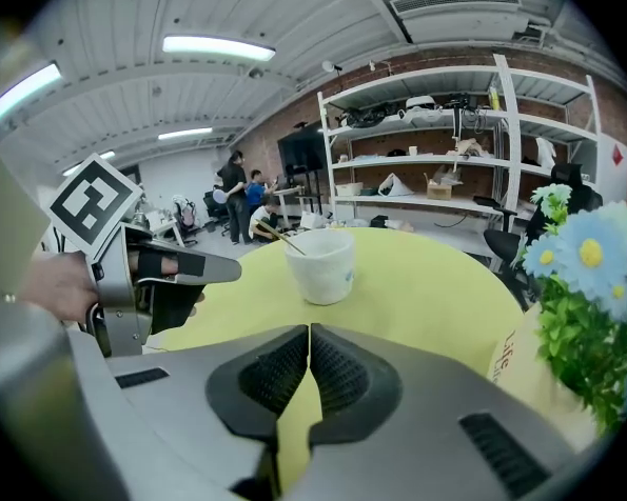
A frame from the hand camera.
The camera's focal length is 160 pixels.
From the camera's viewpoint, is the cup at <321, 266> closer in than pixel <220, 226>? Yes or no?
Yes
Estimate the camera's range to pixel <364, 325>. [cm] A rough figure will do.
20
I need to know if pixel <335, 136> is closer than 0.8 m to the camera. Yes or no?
No
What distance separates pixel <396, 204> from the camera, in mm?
2279
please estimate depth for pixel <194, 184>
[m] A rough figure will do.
4.50
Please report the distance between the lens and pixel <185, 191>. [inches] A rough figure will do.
172
